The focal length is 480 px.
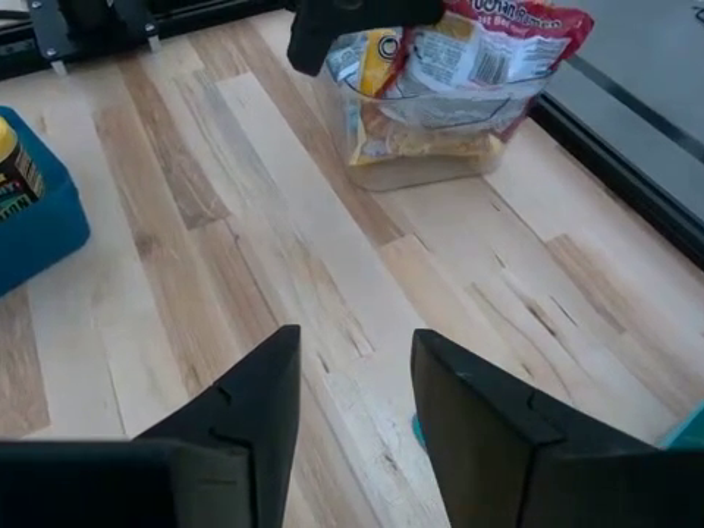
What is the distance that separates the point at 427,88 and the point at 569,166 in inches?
7.67

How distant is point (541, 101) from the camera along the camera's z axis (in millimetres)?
491

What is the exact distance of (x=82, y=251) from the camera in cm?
37.2

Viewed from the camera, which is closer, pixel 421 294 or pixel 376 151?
pixel 421 294

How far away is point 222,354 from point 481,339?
0.617ft

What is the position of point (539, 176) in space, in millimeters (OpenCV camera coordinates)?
(171, -81, 454)

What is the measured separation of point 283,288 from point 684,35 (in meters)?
2.770

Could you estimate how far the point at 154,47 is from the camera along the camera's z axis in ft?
1.732

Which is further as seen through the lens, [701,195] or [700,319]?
[701,195]

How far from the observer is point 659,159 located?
1836 millimetres

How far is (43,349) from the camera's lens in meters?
0.323

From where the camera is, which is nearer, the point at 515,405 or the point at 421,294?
the point at 515,405

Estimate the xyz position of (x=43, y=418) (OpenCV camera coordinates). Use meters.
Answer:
(-0.204, 0.102, 0.297)

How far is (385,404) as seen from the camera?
32.2cm

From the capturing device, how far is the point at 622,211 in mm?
437

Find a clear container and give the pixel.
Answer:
[439, 104]

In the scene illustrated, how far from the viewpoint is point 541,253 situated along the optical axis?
404 mm

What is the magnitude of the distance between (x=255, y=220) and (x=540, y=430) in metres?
0.360
